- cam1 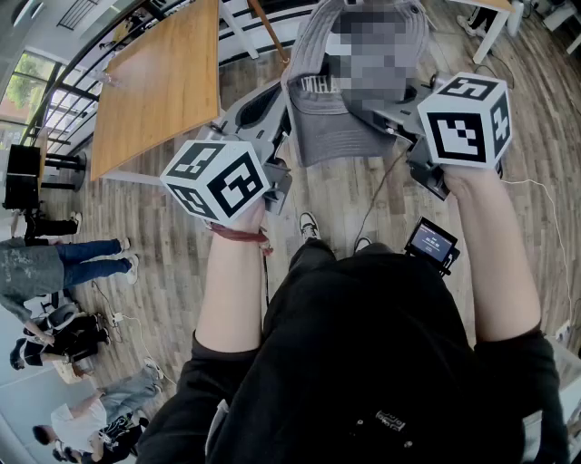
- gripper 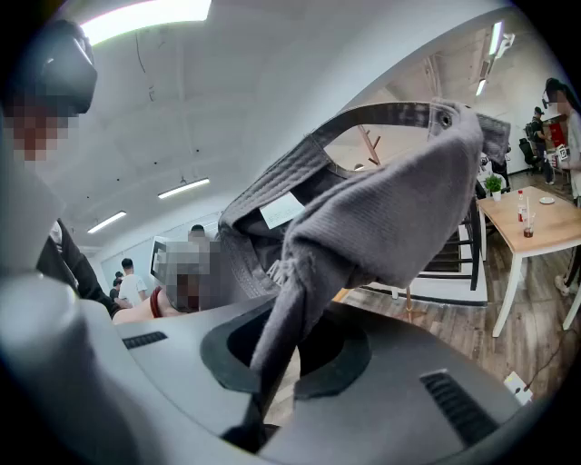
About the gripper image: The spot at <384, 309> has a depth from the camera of 1.22 meters.
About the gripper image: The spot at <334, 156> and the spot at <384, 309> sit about 6.22 meters from each other.
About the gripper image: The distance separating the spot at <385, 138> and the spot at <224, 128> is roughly 6.26 meters.
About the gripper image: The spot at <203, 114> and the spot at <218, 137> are 0.71 meters apart.
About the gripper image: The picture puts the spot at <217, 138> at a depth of 2.62 meters.
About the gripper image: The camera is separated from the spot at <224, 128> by 2.46 meters.
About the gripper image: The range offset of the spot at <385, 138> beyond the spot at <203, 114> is 2.77 meters.
